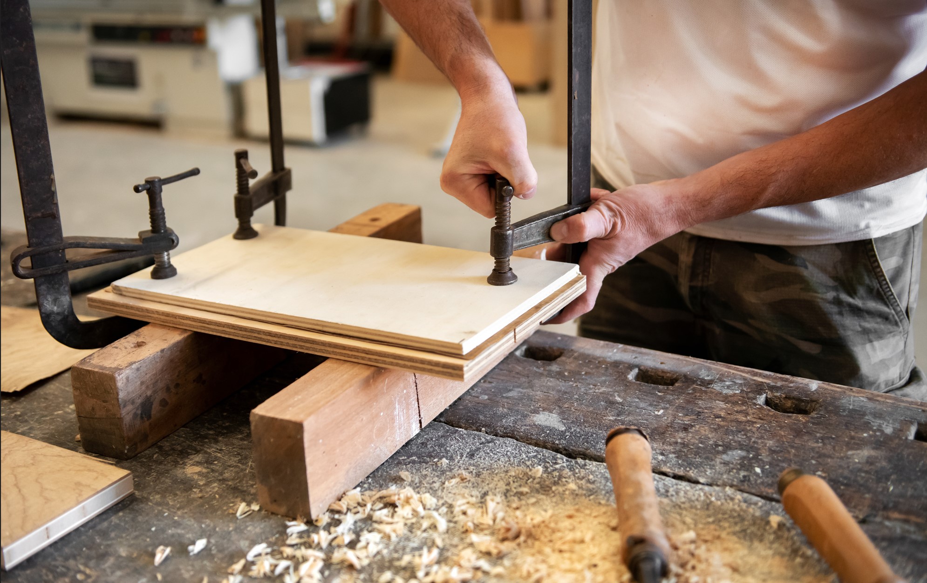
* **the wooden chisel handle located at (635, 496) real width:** 1.1 inches
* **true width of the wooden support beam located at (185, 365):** 3.0 inches
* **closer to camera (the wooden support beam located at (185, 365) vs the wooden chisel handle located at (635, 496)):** the wooden chisel handle
